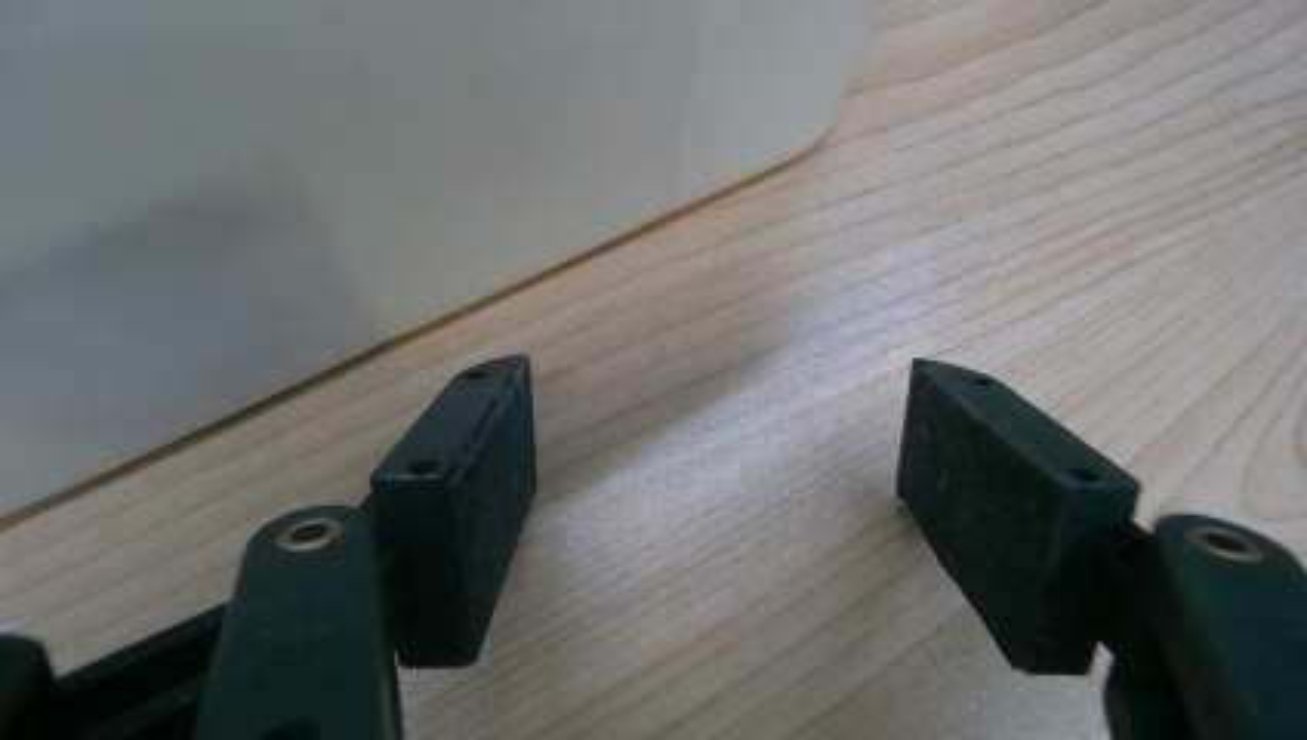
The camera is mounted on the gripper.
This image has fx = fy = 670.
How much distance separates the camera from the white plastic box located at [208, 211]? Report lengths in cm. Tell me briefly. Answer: 7.7 centimeters or so.
